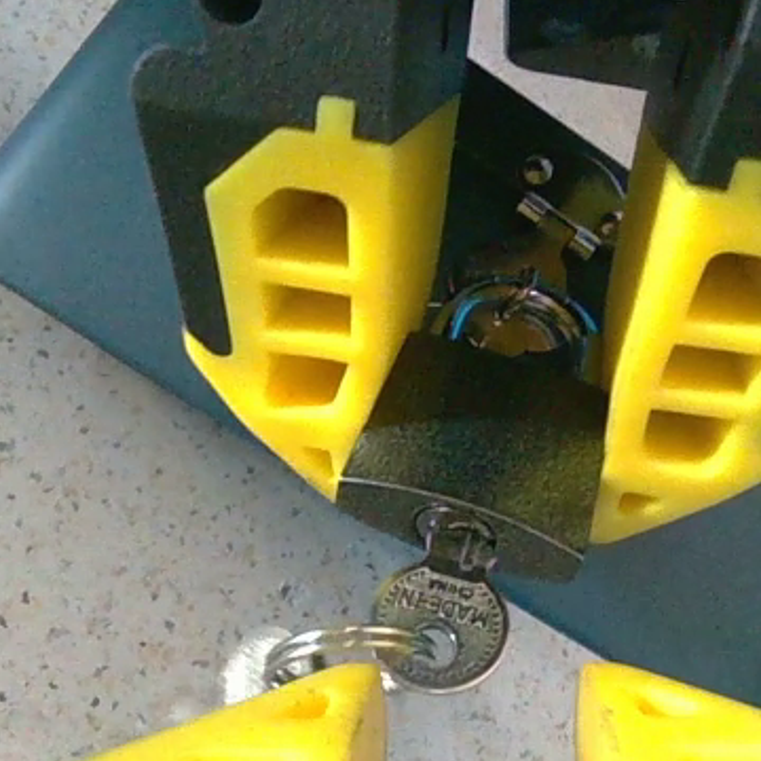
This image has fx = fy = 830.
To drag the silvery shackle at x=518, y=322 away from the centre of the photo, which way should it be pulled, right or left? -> right
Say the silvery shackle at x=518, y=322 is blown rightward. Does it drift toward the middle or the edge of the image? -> the edge
